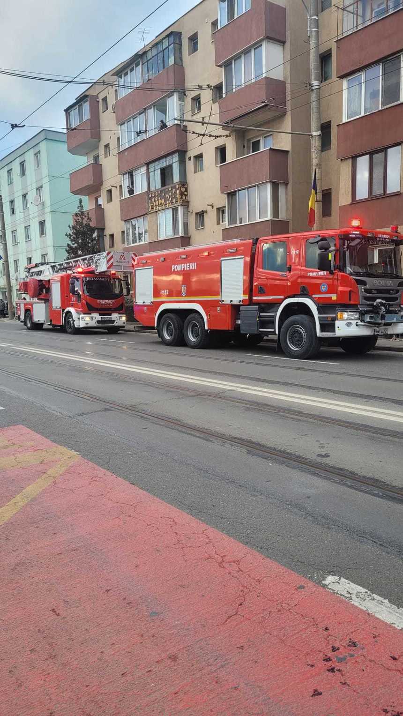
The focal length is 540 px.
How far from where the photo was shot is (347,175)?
64.0 ft

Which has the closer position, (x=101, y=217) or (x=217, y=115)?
(x=217, y=115)

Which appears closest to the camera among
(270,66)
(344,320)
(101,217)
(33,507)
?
(33,507)

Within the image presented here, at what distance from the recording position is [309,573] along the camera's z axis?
3.13 m

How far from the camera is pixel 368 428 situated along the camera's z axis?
20.7 ft

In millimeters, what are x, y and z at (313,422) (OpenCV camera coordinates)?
(1369, 792, 6605)

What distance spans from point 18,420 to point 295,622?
535 cm

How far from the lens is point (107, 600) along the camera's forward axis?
2.92 m

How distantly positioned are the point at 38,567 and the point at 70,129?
3265 centimetres

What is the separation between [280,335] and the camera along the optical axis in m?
13.2

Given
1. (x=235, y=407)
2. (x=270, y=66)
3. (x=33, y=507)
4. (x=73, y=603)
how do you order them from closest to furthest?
(x=73, y=603) < (x=33, y=507) < (x=235, y=407) < (x=270, y=66)

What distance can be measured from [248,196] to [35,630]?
22.5m

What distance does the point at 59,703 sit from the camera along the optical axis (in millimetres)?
2223

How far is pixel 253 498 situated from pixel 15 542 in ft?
5.83

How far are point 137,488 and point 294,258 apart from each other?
934 centimetres

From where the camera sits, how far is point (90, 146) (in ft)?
124

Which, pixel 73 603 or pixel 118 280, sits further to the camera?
pixel 118 280

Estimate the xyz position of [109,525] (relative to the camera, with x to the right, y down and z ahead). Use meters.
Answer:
(-0.65, 1.19, 3.84)

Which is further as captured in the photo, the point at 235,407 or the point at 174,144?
the point at 174,144

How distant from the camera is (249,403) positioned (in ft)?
25.5

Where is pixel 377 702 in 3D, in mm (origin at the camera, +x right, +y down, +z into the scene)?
(707, 1381, 2170)

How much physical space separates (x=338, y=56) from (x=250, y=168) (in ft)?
17.4

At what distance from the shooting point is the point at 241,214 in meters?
24.0
